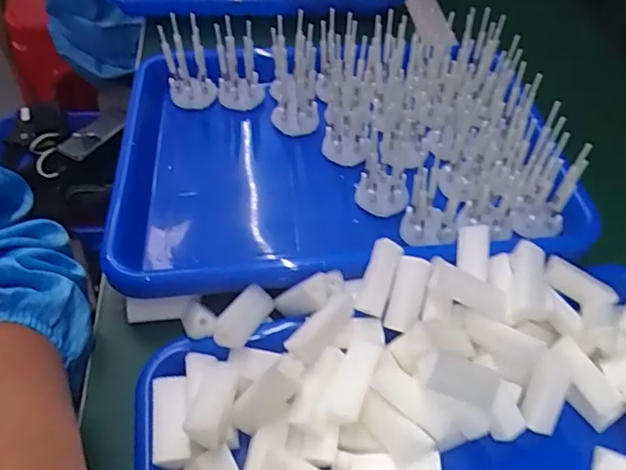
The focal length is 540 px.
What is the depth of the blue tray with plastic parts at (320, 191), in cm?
41.1
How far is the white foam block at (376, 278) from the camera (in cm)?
33.4
